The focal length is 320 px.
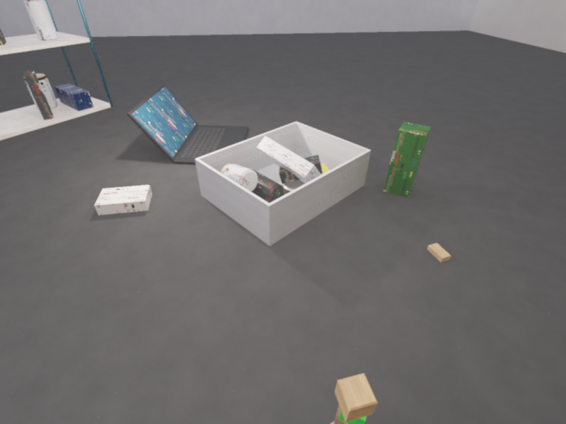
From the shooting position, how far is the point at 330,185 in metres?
0.85

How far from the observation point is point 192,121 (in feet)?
4.26

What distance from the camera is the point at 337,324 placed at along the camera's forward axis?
0.60m

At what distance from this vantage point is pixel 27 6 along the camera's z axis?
47.71 inches

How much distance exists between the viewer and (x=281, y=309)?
24.61 inches

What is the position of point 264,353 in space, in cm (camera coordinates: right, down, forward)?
(-3.1, 24.7, 55.3)

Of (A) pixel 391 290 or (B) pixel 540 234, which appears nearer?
(A) pixel 391 290

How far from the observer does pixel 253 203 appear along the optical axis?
2.430ft

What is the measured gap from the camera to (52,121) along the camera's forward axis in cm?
134.3

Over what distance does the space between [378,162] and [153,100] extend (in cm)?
82.7

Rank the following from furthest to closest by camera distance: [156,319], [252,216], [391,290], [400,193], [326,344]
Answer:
[400,193], [252,216], [391,290], [156,319], [326,344]

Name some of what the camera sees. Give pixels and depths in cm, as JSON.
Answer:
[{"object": "jar", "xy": [241, 176], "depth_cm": 81.2}, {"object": "cube", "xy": [355, 397], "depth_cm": 27.7}, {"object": "box", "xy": [288, 160], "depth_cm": 85.5}, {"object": "laptop", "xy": [181, 128], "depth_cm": 120.8}]

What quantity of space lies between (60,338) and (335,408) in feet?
1.62

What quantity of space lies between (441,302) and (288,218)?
14.73 inches

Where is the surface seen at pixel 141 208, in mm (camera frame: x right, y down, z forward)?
(-386, -9, 869)

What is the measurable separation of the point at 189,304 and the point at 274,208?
266mm

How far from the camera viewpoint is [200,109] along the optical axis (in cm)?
152.0

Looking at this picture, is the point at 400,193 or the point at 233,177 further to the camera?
the point at 400,193
